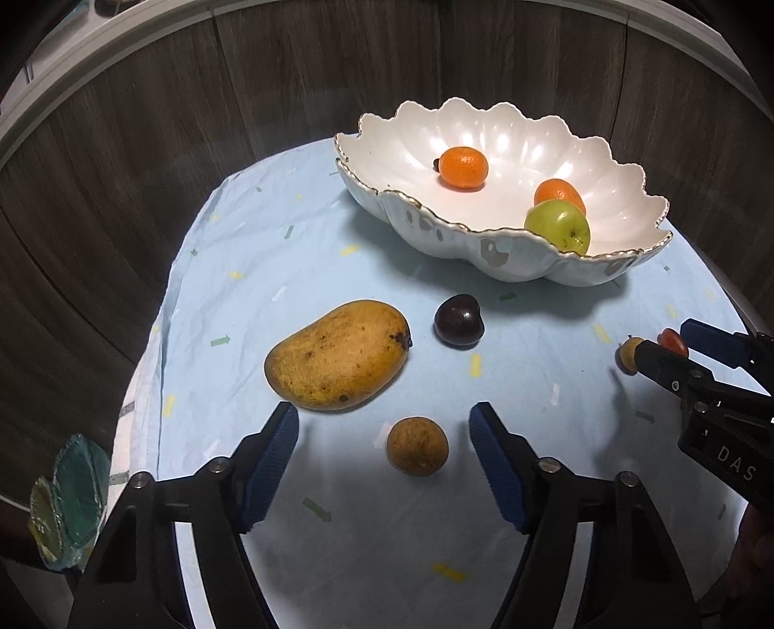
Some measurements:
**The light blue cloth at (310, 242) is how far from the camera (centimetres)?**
Approximately 22.5 centimetres

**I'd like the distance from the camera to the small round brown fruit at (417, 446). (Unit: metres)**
Approximately 0.116 metres

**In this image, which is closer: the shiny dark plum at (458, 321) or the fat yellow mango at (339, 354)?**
The fat yellow mango

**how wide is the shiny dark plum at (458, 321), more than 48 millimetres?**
No

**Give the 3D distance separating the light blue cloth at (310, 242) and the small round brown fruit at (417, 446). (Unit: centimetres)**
Approximately 17.6 centimetres

